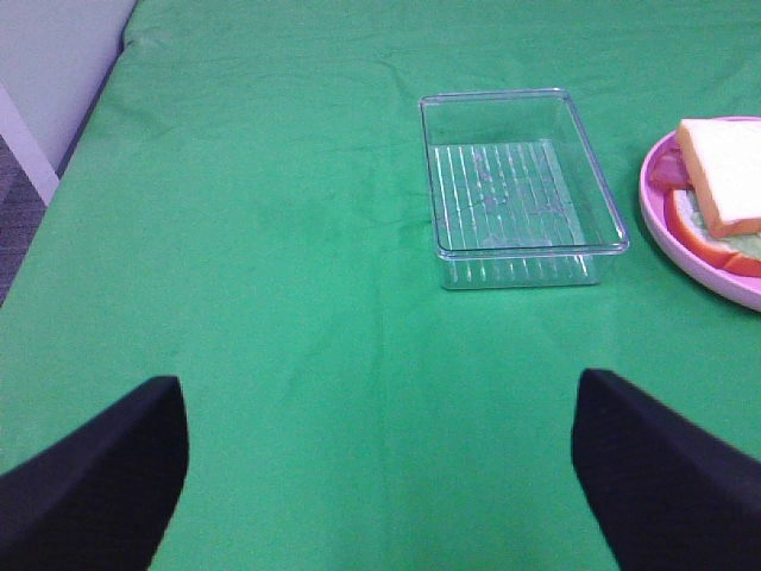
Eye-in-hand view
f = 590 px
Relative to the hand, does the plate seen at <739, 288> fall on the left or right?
Easy: right.

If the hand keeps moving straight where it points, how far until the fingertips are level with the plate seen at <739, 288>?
269 millimetres more.

